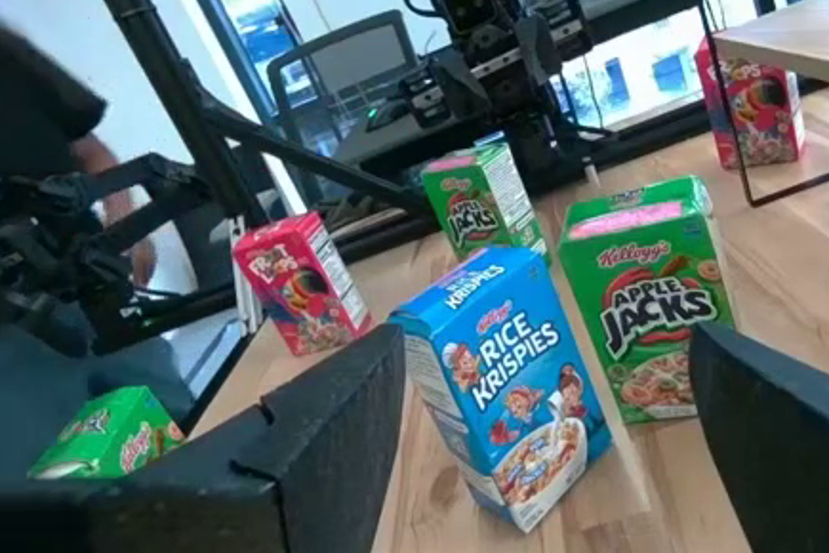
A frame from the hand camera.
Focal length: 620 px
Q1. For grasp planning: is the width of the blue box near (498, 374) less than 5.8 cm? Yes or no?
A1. No

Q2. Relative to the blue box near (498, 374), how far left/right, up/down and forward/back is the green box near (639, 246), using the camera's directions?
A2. 6.7 cm right; 5.9 cm up; 0.5 cm forward

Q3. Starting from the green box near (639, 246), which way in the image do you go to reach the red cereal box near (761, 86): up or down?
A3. Up

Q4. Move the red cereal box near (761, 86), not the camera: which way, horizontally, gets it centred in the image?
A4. Left

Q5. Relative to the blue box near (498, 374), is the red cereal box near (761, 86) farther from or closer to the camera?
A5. Farther

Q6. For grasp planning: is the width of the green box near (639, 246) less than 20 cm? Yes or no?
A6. Yes

